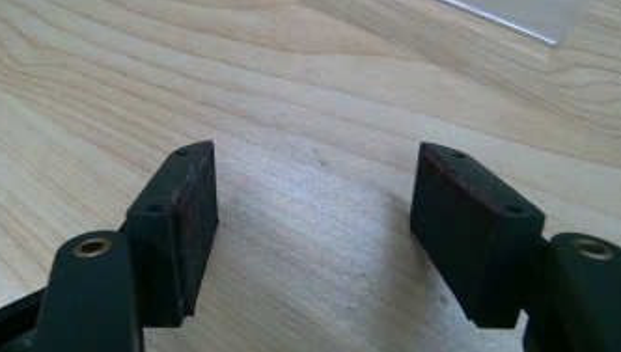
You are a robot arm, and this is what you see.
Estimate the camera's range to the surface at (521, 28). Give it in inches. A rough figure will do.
6
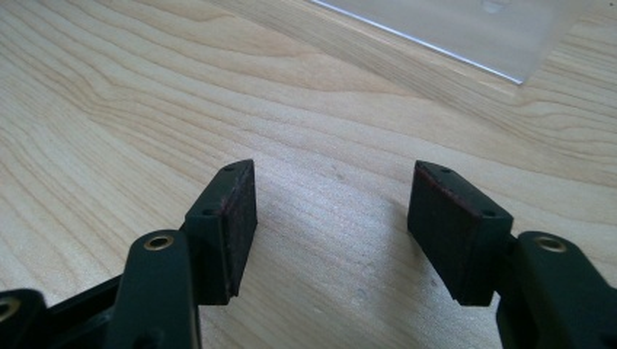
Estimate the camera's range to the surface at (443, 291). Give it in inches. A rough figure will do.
4
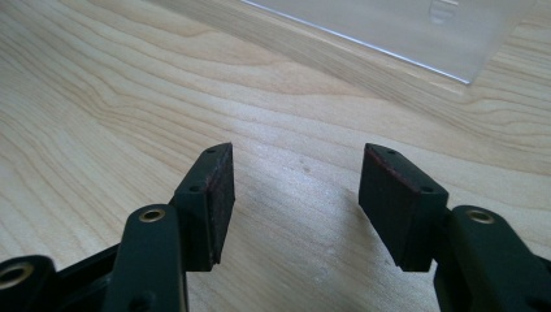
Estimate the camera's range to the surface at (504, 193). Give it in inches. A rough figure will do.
5
